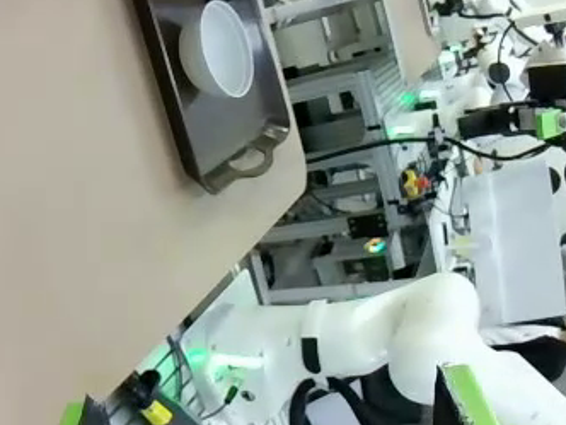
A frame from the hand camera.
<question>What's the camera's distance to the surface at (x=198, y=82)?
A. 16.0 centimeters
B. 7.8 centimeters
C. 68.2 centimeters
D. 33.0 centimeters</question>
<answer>C.</answer>
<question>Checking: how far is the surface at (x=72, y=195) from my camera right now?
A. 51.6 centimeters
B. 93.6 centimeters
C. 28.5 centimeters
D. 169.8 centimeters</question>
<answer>A.</answer>
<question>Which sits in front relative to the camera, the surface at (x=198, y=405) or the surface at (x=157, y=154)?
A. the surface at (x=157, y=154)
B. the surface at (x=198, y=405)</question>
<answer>A.</answer>
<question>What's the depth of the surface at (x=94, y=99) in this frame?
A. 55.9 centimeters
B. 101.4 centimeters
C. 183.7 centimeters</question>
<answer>A.</answer>
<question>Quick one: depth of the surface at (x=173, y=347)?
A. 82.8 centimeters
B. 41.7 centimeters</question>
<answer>A.</answer>
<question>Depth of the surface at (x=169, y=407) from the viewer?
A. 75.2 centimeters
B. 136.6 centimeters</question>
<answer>A.</answer>
